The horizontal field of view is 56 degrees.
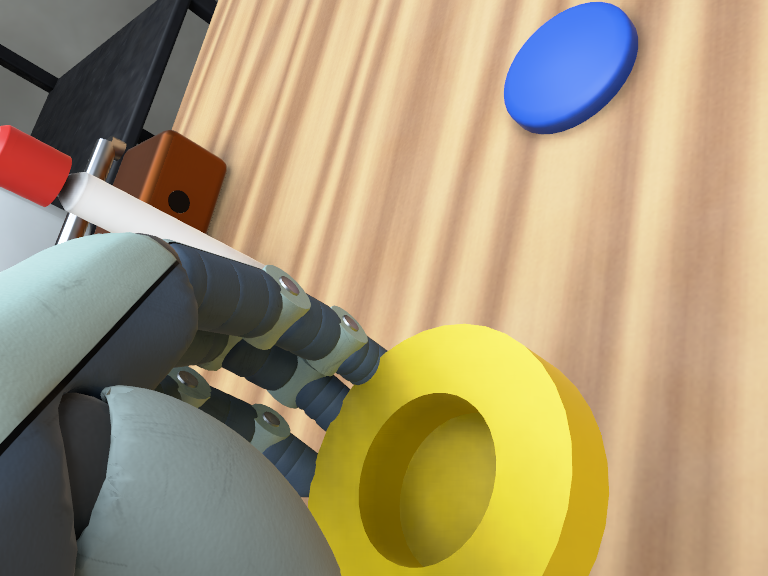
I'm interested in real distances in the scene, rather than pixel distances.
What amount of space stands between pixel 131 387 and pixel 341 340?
0.275 feet

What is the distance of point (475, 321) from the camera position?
1.006 ft

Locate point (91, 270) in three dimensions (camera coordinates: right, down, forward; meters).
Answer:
(-0.039, -0.002, 0.097)

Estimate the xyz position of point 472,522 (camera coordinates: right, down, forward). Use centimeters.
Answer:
(1.9, 5.0, 15.3)

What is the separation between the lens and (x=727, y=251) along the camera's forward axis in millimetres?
241

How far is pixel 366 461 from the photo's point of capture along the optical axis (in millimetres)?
163

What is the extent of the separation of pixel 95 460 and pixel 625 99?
0.901 feet

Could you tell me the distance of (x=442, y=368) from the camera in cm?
15.8

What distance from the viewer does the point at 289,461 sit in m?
0.17

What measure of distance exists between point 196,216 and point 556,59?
285mm

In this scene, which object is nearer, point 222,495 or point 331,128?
point 222,495

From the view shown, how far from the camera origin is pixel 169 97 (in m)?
2.43

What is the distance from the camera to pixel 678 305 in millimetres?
245

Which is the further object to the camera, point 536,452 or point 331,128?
point 331,128

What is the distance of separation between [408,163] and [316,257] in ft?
0.25

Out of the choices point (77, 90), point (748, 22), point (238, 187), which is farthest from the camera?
point (77, 90)

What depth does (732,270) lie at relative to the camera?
0.778 ft

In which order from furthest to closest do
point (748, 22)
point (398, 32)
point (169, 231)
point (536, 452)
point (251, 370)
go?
point (398, 32), point (169, 231), point (748, 22), point (251, 370), point (536, 452)

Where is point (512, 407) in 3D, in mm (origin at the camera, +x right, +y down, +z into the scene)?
(25, 23, 142)

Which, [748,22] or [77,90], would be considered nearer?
[748,22]

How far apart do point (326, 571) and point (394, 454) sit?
82 millimetres

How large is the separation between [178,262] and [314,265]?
291 mm

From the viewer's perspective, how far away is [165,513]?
0.244 feet
